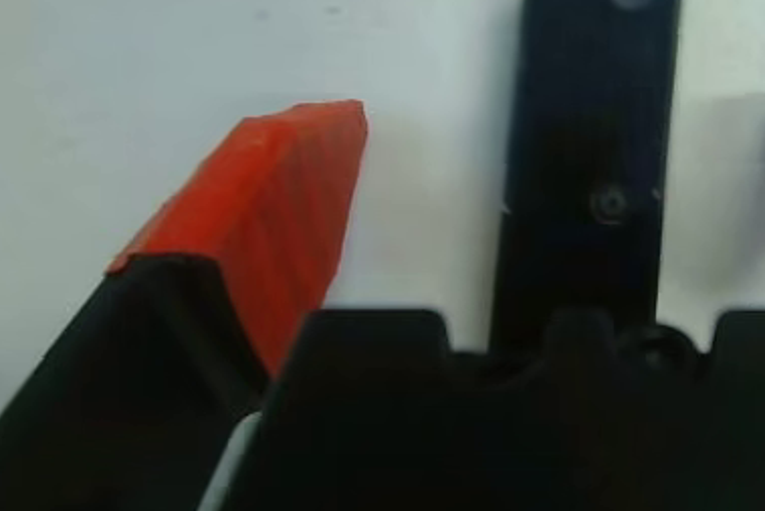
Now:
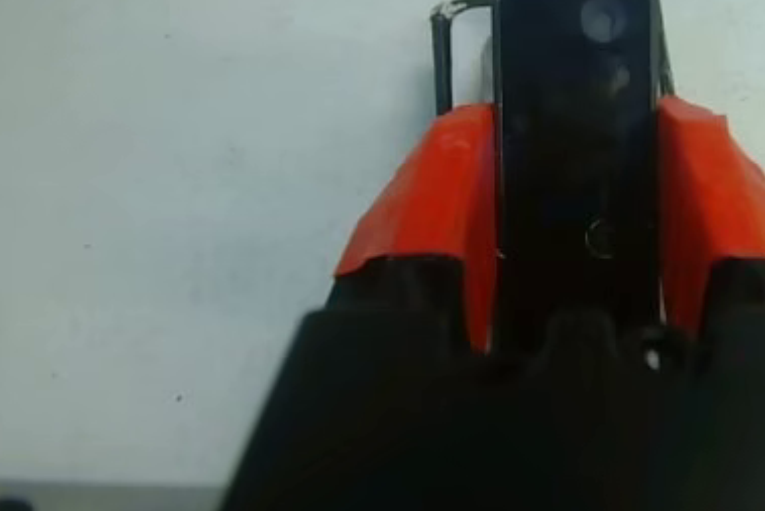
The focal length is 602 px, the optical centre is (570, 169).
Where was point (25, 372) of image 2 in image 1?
out of view
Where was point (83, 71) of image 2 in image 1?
out of view
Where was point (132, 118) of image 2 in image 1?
out of view
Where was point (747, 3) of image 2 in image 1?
out of view
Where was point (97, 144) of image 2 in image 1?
out of view
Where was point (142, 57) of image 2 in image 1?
out of view
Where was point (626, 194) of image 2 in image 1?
moved
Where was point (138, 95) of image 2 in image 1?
out of view
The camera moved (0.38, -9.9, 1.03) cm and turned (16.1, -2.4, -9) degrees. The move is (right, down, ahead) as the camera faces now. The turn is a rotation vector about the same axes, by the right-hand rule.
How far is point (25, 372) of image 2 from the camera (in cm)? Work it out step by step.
Same point in image 1: out of view, so can't triangulate
Depth by eye ≈ 13.3 cm
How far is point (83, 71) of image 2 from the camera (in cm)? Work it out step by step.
Same point in image 1: out of view, so can't triangulate
Depth by eye ≈ 15.6 cm
